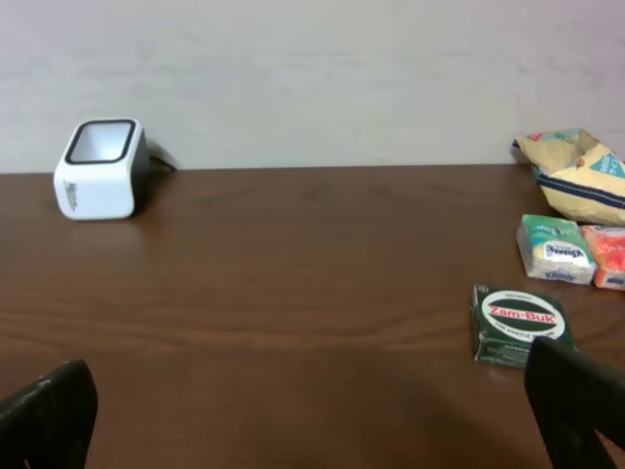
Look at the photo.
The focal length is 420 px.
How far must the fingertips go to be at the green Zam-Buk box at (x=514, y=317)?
Approximately 26.8 cm.
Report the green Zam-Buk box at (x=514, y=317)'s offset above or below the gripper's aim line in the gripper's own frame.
Down 11.3 cm.
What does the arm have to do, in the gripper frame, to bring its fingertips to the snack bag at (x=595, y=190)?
Right 28.4 cm, then down 6.0 cm, then forward 31.4 cm.
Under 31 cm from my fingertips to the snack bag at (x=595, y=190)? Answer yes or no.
No.
